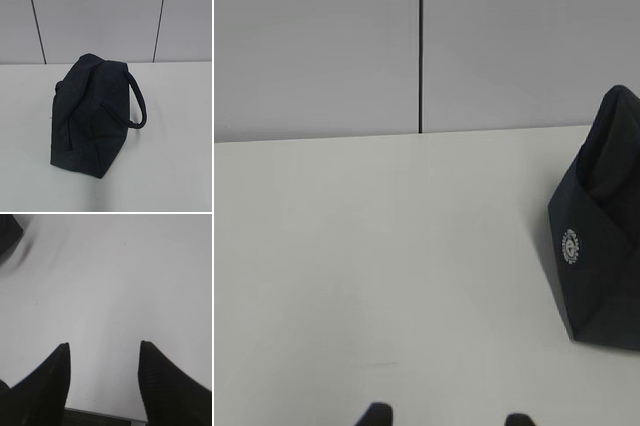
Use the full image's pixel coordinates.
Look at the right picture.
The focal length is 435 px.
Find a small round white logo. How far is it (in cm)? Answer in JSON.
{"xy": [571, 247], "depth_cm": 42.3}
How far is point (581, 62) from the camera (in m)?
0.682
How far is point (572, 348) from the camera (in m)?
0.399
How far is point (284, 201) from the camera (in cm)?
55.4
